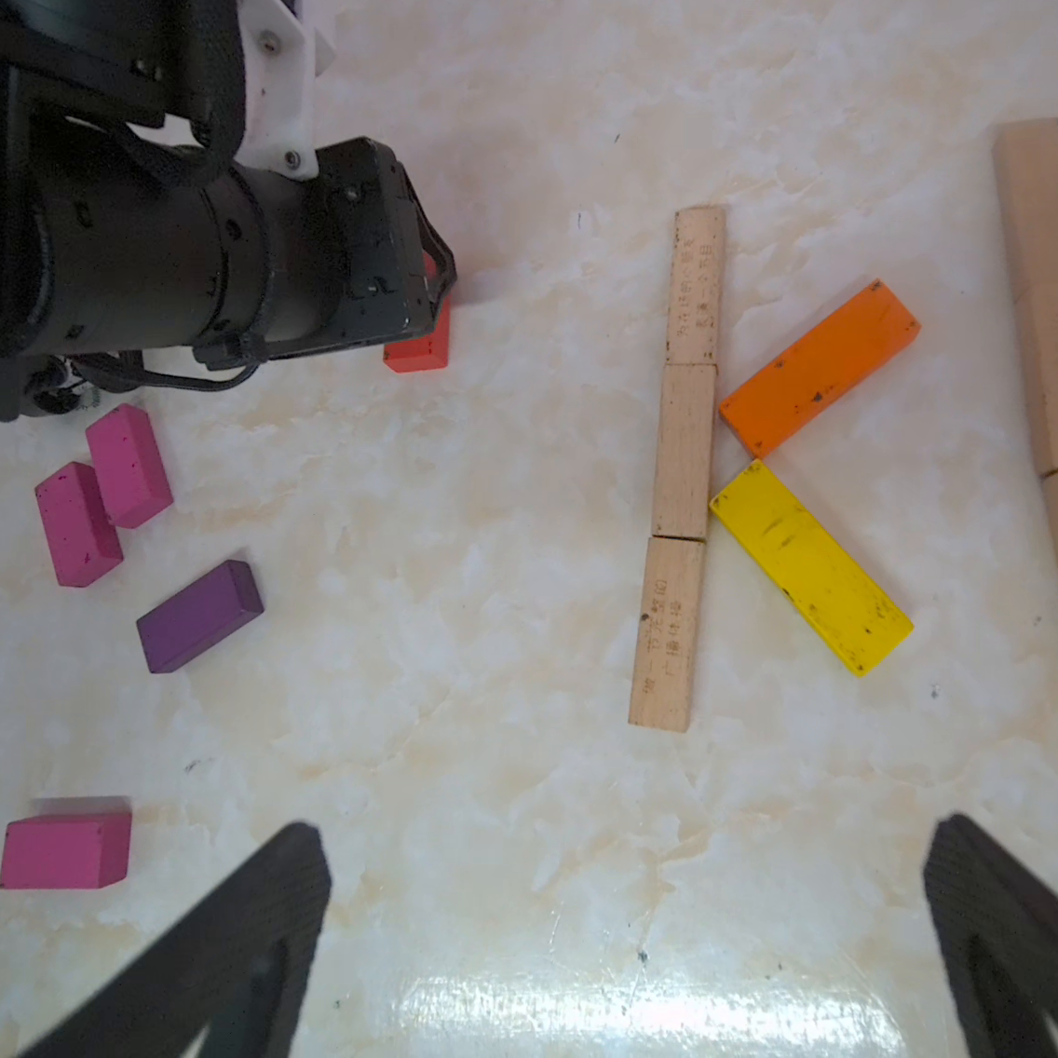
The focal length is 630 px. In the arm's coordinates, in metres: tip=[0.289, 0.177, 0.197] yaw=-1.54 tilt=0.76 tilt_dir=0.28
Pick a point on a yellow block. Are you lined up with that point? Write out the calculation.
Yellow block: at (855, 617)
Going straight down, the gripper lands at: (714, 748)
Gap right in the image ≈ 0.060 m
Gap up in the image ≈ 0.049 m
Image right, in the arm's axes = (cos(yaw), sin(yaw)) = (cos(-1.54), sin(-1.54)) = (0.031, -1.000)
Image up, in the arm's axes = (-sin(yaw), cos(yaw)) = (1.000, 0.031)
Move = gap right × image right + gap up × image up = 0.060 × (0.031, -1.000) + 0.049 × (1.000, 0.031) = (0.051, -0.058) m
New position = tip + move = (0.289, 0.177) + (0.051, -0.058) = (0.340, 0.119) m
Length of the move = √(0.051² + (-0.058)²) = 0.077 m
Lined up (within 0.02 m)? 0.077 ≥ 0.02, so no
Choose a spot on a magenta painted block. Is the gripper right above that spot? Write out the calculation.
Magenta painted block: at (122, 442)
Going straight down, the gripper lands at: (714, 748)
Gap right in the image ≈ -0.320 m
Gap up in the image ≈ 0.142 m
Image right, in the arm's axes = (cos(yaw), sin(yaw)) = (cos(-1.54), sin(-1.54)) = (0.031, -1.000)
Image up, in the arm's axes = (-sin(yaw), cos(yaw)) = (1.000, 0.031)
Move = gap right × image right + gap up × image up = -0.320 × (0.031, -1.000) + 0.142 × (1.000, 0.031) = (0.132, 0.324) m
New position = tip + move = (0.289, 0.177) + (0.132, 0.324) = (0.421, 0.501) m
Length of the move = √(0.132² + 0.324²) = 0.350 m
Lined up (within 0.02 m)? 0.350 ≥ 0.02, so no
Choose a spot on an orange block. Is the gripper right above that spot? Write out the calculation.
Orange block: at (848, 345)
Going straight down, the gripper lands at: (714, 748)
Gap right in the image ≈ 0.066 m
Gap up in the image ≈ 0.160 m
Image right, in the arm's axes = (cos(yaw), sin(yaw)) = (cos(-1.54), sin(-1.54)) = (0.031, -1.000)
Image up, in the arm's axes = (-sin(yaw), cos(yaw)) = (1.000, 0.031)
Move = gap right × image right + gap up × image up = 0.066 × (0.031, -1.000) + 0.160 × (1.000, 0.031) = (0.162, -0.061) m
New position = tip + move = (0.289, 0.177) + (0.162, -0.061) = (0.451, 0.116) m
Length of the move = √(0.162² + (-0.061)²) = 0.173 m
Lined up (within 0.02 m)? 0.173 ≥ 0.02, so no
